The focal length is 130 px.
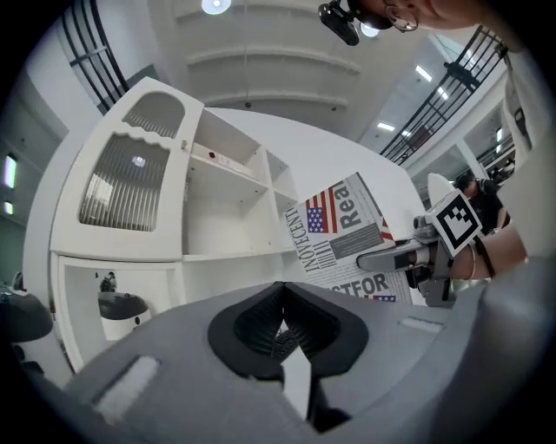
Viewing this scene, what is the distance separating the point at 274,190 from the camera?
68.6cm

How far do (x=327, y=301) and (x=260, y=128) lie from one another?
1720 mm

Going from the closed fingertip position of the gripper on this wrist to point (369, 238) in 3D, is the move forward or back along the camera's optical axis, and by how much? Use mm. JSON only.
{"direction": "forward", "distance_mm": 82}

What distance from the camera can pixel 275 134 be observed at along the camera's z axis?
1.327 m

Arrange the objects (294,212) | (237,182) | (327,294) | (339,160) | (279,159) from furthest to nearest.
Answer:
(339,160) → (279,159) → (237,182) → (294,212) → (327,294)

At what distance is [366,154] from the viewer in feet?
5.147

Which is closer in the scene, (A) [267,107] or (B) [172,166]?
(B) [172,166]

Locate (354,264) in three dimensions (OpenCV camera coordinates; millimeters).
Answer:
(130, 77, 201)

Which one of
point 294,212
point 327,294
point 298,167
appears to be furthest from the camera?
point 298,167

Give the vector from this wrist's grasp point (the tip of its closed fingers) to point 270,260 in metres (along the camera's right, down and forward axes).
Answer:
(-0.073, 0.246, 0.839)

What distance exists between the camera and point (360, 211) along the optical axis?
0.204 m

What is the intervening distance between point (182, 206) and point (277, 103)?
4210 millimetres

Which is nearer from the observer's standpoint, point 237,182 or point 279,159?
point 237,182

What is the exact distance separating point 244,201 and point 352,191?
0.620 m

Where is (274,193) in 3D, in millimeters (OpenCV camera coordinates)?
(-24, -148, 714)

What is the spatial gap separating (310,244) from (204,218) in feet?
1.776

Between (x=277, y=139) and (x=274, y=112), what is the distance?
2921 millimetres

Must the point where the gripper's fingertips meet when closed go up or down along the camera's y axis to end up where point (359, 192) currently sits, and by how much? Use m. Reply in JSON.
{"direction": "up", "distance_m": 0.102}

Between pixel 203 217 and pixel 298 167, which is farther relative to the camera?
pixel 298 167

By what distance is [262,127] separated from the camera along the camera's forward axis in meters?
1.366

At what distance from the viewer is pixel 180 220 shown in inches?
10.75

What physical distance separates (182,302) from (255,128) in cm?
166.8

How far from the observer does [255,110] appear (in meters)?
3.071

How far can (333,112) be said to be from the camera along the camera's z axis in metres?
3.121

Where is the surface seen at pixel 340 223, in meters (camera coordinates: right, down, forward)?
(0.108, 0.005, 0.222)

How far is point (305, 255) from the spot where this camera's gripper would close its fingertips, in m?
0.151

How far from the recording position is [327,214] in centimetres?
23.4
